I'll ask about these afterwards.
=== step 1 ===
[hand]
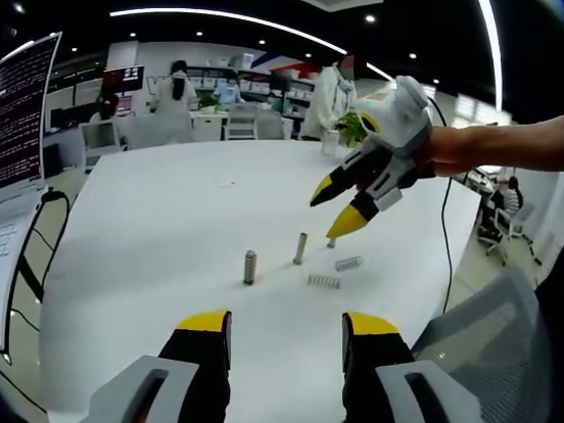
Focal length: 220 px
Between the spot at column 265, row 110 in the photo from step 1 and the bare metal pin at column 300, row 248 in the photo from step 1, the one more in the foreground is the bare metal pin at column 300, row 248 in the photo from step 1.
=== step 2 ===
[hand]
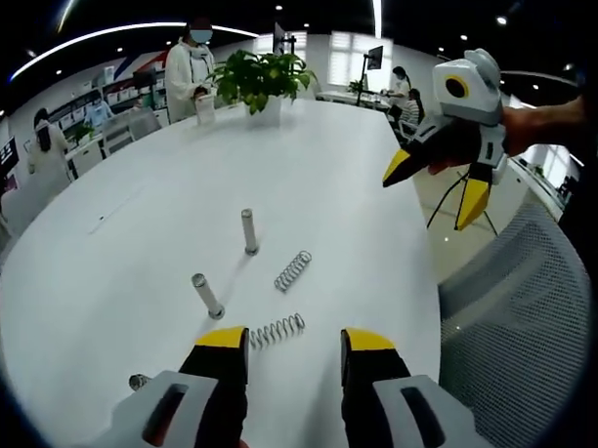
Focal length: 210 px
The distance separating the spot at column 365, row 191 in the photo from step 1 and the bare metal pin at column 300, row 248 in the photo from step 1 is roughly 15.2 centimetres.
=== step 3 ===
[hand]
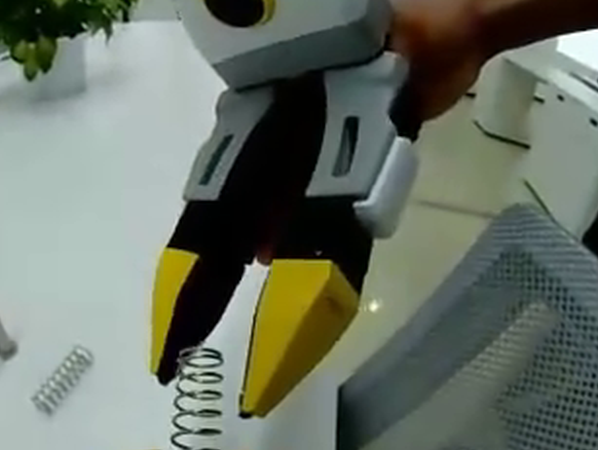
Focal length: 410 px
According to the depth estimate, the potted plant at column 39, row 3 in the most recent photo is 55.0 centimetres from the camera.
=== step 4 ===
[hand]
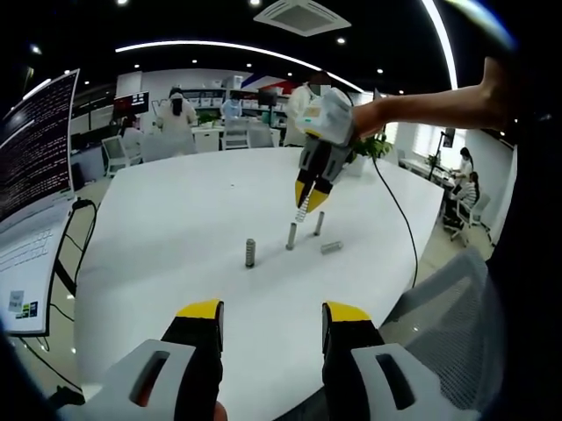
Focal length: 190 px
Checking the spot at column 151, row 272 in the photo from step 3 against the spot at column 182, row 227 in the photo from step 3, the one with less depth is the spot at column 182, row 227 in the photo from step 3.
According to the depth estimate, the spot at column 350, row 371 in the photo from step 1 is 6.7 centimetres from the camera.
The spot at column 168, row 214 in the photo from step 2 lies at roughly 29.3 centimetres from the camera.
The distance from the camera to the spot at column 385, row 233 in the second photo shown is 28.0 centimetres.
